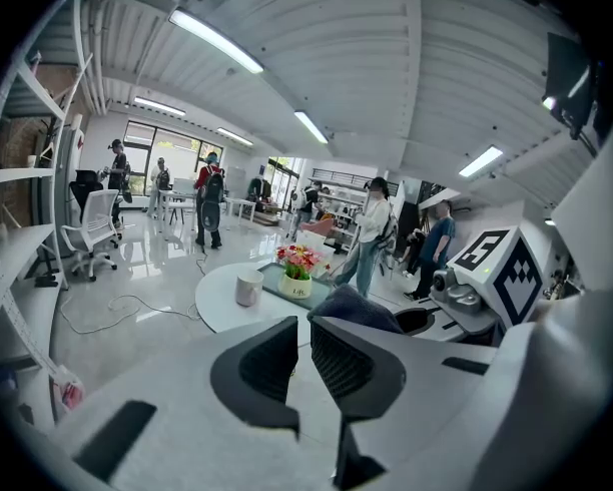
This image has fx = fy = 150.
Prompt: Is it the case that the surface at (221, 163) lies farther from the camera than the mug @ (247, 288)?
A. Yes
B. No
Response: A

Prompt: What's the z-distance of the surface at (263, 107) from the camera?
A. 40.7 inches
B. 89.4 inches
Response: B

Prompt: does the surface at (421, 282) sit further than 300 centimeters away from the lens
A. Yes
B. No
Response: B

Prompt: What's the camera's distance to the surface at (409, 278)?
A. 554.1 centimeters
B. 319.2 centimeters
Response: B

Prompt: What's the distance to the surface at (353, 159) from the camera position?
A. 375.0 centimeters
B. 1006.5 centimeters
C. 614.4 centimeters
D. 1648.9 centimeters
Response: A

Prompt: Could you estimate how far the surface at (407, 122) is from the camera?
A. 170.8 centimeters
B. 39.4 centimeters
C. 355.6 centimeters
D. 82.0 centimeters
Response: A

